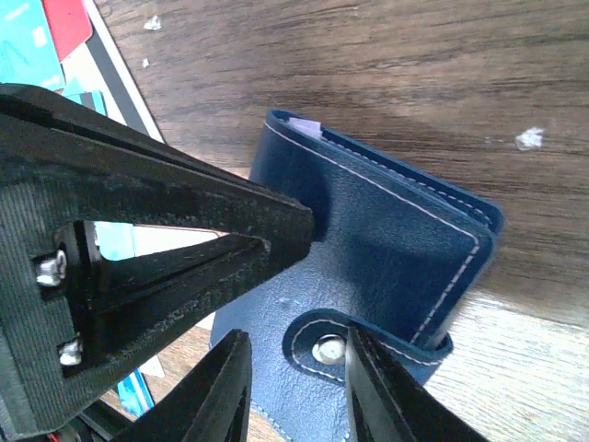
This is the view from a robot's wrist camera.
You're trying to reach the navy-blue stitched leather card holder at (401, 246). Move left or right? right
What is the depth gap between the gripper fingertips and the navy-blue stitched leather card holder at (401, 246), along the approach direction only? 0.9 centimetres
